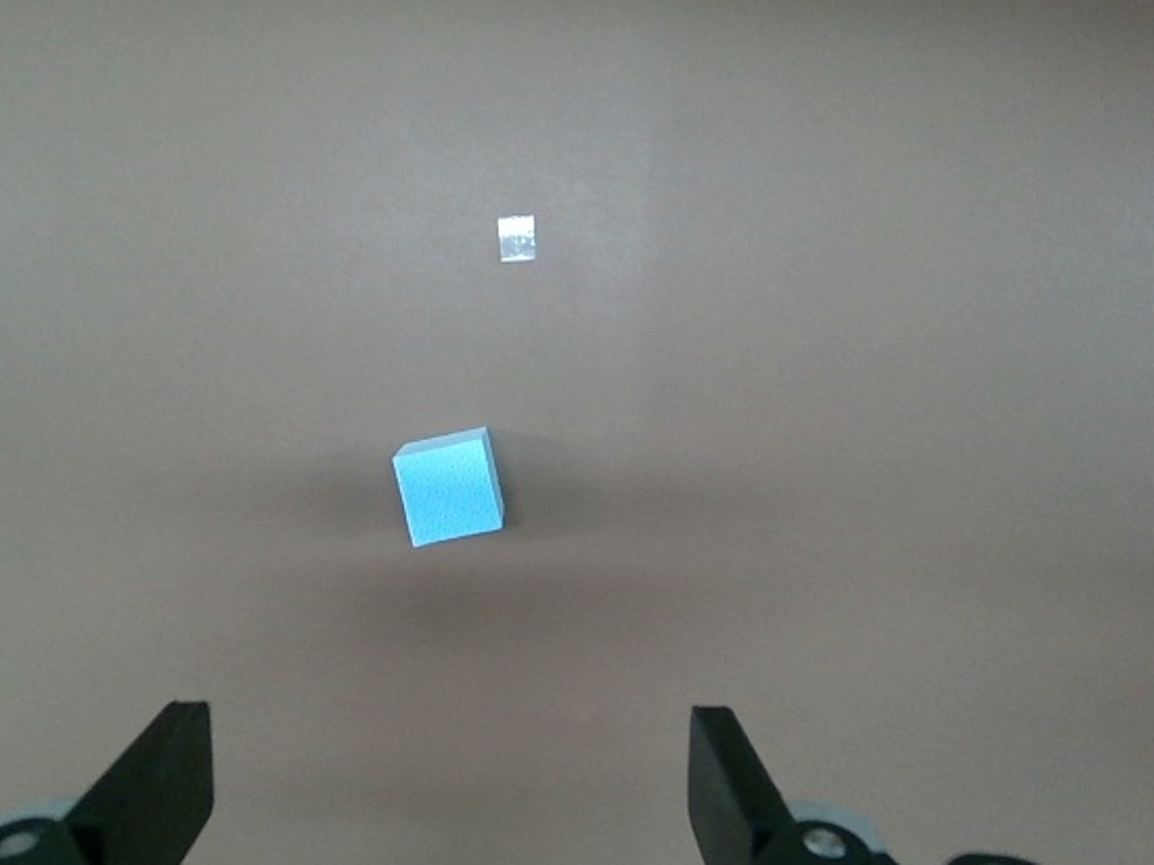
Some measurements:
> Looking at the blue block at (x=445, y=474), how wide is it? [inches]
It measures about 2.5 in.
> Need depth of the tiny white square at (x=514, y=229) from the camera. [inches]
Roughly 21.9 in from the viewpoint.
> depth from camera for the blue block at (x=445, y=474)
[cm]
Depth: 52.4 cm.
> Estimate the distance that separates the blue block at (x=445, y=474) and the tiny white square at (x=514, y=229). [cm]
They're about 17.4 cm apart.
